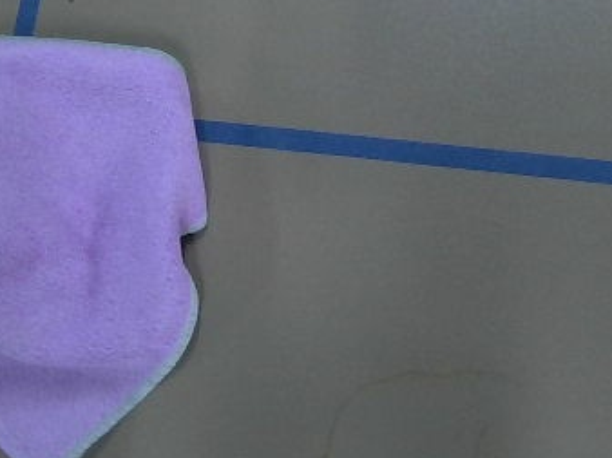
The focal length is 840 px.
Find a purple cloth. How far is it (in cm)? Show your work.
Location: (31, 207)
Opposite edges: (11, 457), (50, 41)
Size in pixels = sqrt((50 - 11)^2 + (457 - 41)^2) = 418 px
Actual size: about 17.5 cm
Depth = focal length * actual size / size in pixels = 840 * 17.5 / 418 = 35.2 cm
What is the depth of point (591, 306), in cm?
34.8
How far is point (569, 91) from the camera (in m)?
0.368
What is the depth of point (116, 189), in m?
0.353
